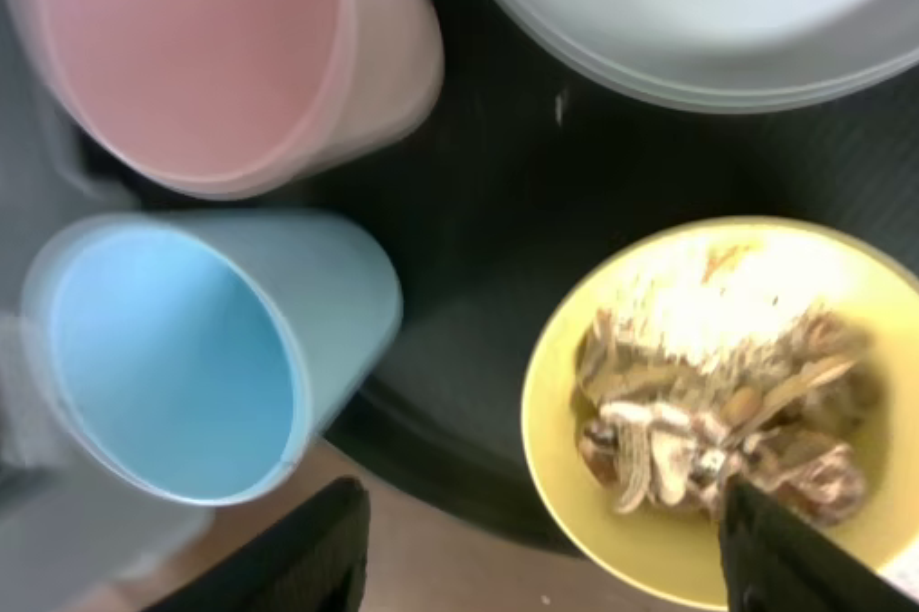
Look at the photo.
Q1. To get the bowl at (918, 439) out of the picture by the shortest sideways route, do I slide it right or left?
A1. right

Q2. Would tapping the bowl at (918, 439) from the left move it closer to the middle of the image?
A2. no

Q3. If you guide a person sharing the camera's view toward the cup at (214, 319) by clock directions, with 12 straight ahead, is it closer to 9 o'clock or 3 o'clock?
A3. 9 o'clock

